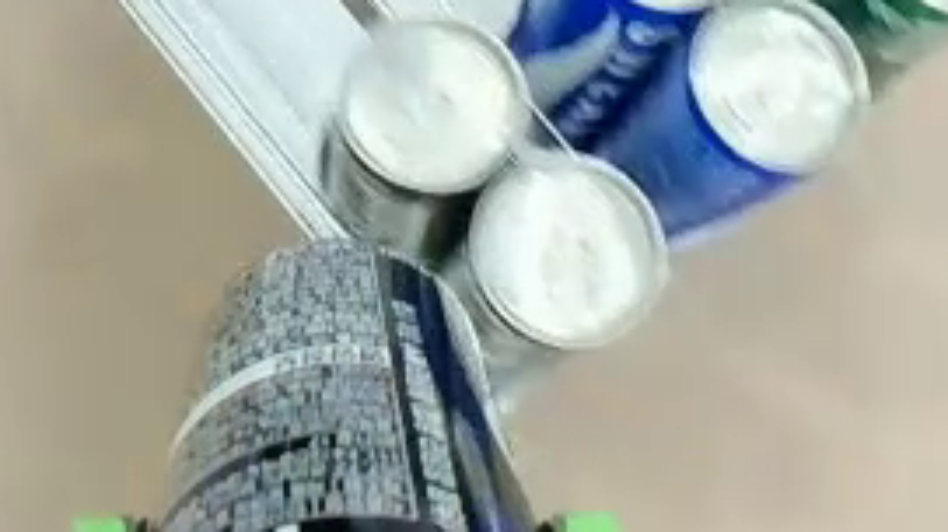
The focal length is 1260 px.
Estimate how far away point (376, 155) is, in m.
0.337
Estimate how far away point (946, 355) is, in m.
0.459
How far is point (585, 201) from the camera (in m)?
0.334
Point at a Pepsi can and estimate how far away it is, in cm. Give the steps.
Pixel: (750, 106)
Endpoints: (684, 44), (795, 179)
Size in pixels = √((795 − 684)² + (179 − 44)²) = 175 px
Actual size ≈ 4.8 cm
Depth = focal length × actual size / size in pixels = 1260 × 4.8 / 175 = 34.6 cm
